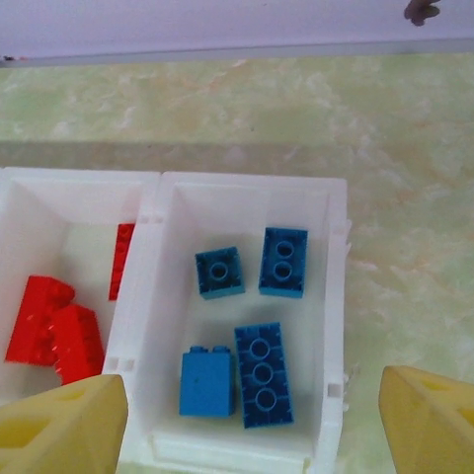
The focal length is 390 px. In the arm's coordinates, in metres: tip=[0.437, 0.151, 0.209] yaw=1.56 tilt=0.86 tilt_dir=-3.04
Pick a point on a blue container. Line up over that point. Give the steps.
Blue container: pixel (336, 297)
Going straight down, the gripper lands at: (286, 401)
Offset right in the picture ≈ 0.033 m
Offset up in the picture ≈ 0.051 m
Picture right, in the arm's axes = (cos(yaw), sin(yaw)) = (cos(1.56), sin(1.56)) = (0.011, 1.000)
Picture up, in the arm's axes = (-sin(yaw), cos(yaw)) = (-1.000, 0.011)
Move = offset right × picture right + offset up × picture up = 0.033 × (0.011, 1.000) + 0.051 × (-1.000, 0.011) = (-0.051, 0.034) m
New position = tip + move = (0.437, 0.151) + (-0.051, 0.034) = (0.386, 0.185) m
Length of the move = √((-0.051)² + 0.034²) = 0.061 m
Lined up before the move (within 0.02 m)? 0.061 ≥ 0.02, so no
